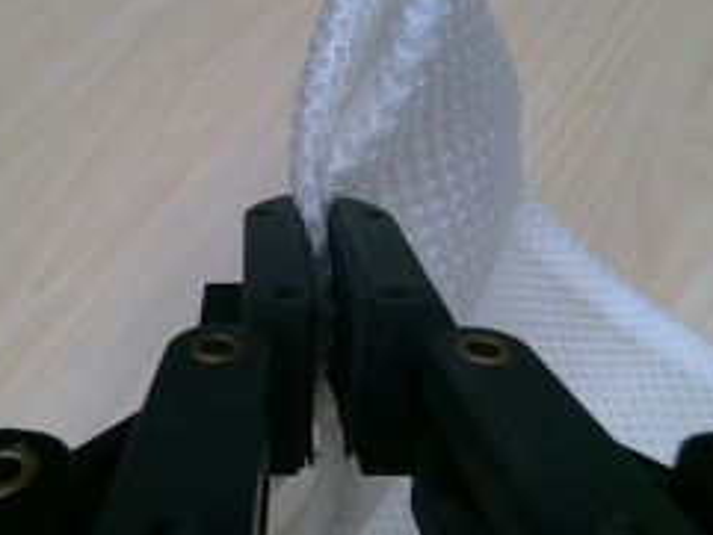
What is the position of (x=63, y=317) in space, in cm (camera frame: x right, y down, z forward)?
(-11.2, 1.9, 23.3)

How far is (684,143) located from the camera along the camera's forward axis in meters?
0.259

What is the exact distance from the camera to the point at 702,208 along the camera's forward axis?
0.249 meters

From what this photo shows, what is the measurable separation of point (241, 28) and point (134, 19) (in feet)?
0.172

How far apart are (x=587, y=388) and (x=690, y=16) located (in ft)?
0.552

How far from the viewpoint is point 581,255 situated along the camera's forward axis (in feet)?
0.770

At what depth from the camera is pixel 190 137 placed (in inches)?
10.32

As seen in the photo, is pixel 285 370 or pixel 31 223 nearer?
pixel 285 370

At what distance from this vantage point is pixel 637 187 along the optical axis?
0.252 meters

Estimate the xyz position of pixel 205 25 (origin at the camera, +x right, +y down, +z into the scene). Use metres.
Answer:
(-0.069, -0.111, 0.284)

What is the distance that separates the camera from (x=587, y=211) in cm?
24.8

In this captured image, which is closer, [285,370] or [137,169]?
[285,370]

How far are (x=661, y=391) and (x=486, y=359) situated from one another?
16.5cm

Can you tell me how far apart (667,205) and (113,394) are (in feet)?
0.696

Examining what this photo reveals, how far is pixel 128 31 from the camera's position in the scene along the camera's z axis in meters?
0.284

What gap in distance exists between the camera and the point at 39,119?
0.266 metres
